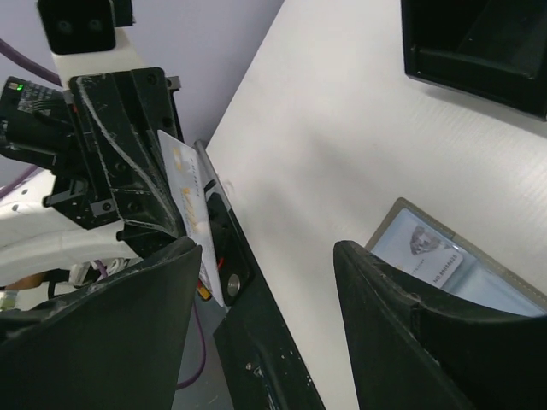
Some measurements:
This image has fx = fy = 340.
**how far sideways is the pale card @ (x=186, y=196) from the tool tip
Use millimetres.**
40 mm left or so.

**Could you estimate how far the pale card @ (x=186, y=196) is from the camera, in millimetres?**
168 mm, roughly.

